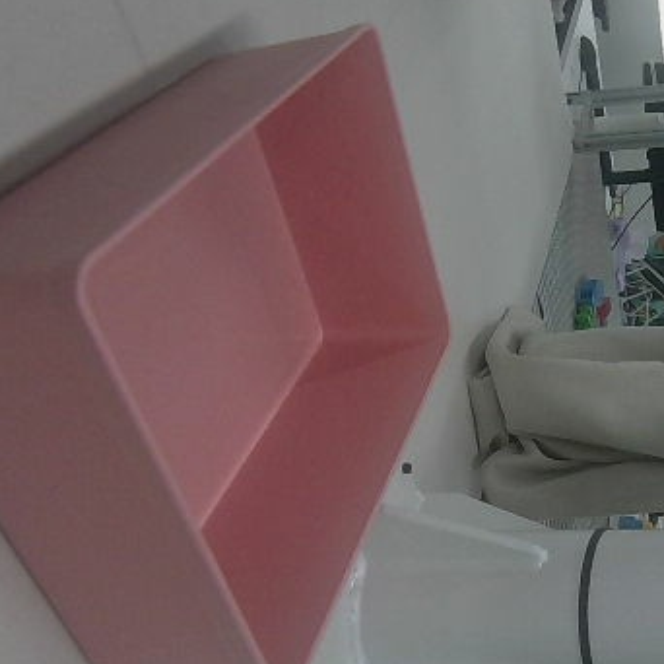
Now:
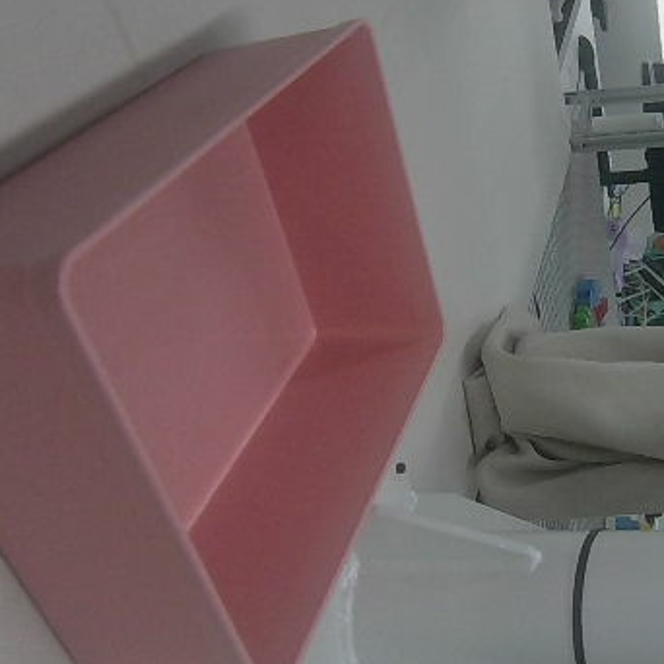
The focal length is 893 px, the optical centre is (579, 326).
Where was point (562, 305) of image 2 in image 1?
[565, 306]
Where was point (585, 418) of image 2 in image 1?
[589, 418]
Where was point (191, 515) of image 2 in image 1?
[203, 514]
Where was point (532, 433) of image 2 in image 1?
[537, 433]
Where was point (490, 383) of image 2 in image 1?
[494, 383]
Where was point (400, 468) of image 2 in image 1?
[407, 469]
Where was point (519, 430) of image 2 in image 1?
[524, 430]
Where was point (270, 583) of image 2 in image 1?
[281, 582]
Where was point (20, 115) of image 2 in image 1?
[33, 121]
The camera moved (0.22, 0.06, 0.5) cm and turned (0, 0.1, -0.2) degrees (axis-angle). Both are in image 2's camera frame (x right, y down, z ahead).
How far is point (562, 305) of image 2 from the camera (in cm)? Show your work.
Same point in image 1: (565, 306)
Lens distortion: small
Corrected for the turn = (565, 306) rotated by (0, -0.1, 0.2) degrees = (564, 306)
Shift in x = 564 - 562 = 2 px, too small to triangulate
Estimated depth ≈ 164.9 cm
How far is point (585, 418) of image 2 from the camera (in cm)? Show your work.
Same point in image 1: (589, 418)
Lens distortion: small
Corrected for the turn = (589, 418) rotated by (0, -0.1, 0.2) degrees = (587, 418)
Shift in x = 587 - 585 = 2 px, too small to triangulate
Estimated depth ≈ 100.4 cm
